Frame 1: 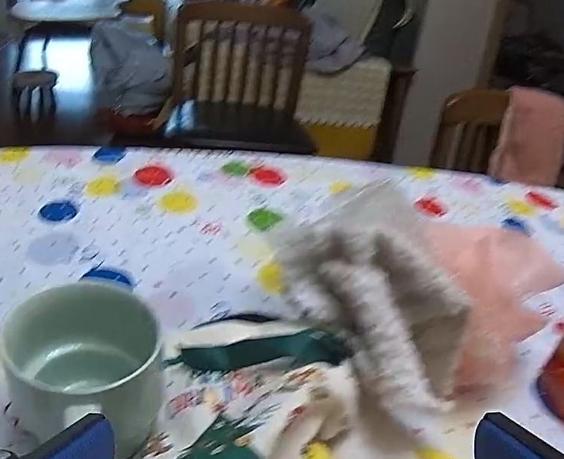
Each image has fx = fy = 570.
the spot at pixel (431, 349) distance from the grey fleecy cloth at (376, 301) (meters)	0.06
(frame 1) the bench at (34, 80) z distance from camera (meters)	2.85
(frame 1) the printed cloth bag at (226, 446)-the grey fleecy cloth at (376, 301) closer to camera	printed cloth bag
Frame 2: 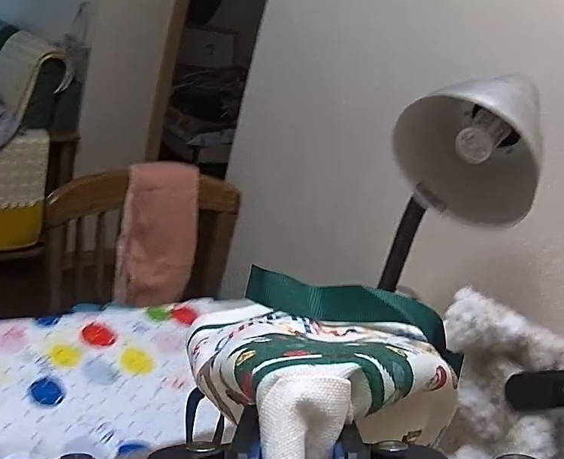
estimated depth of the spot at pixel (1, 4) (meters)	3.16
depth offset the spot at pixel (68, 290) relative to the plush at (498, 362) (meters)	0.90
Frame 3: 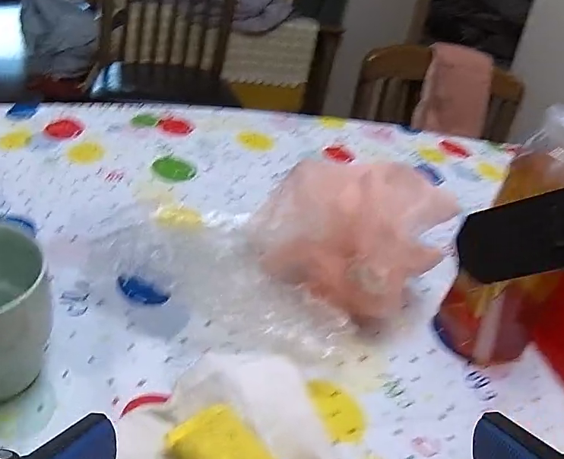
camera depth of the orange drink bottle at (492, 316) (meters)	0.37
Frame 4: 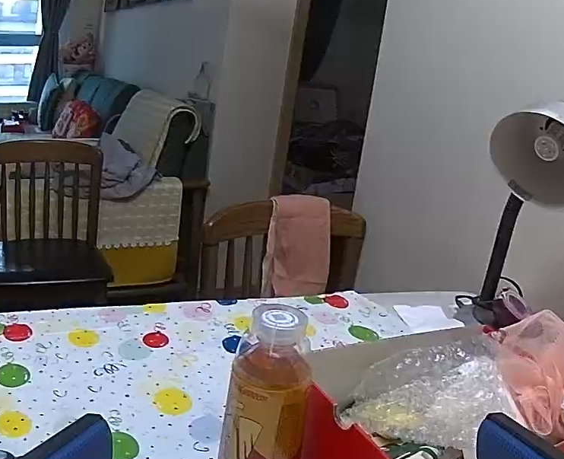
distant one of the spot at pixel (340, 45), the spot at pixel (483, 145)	spot at pixel (340, 45)
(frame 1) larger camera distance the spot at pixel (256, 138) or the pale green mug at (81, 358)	spot at pixel (256, 138)
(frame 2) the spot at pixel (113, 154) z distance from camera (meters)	2.15
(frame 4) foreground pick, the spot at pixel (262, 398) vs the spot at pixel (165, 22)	spot at pixel (262, 398)
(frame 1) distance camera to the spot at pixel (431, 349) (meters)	0.34
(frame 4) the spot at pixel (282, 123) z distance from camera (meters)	2.44
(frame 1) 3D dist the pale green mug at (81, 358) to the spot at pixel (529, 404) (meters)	0.31
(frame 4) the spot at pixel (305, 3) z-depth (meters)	2.29
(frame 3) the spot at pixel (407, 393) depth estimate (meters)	0.35
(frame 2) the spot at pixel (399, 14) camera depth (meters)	0.90
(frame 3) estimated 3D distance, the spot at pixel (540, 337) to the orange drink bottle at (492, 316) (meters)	0.08
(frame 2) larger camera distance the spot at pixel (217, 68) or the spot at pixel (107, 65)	spot at pixel (217, 68)
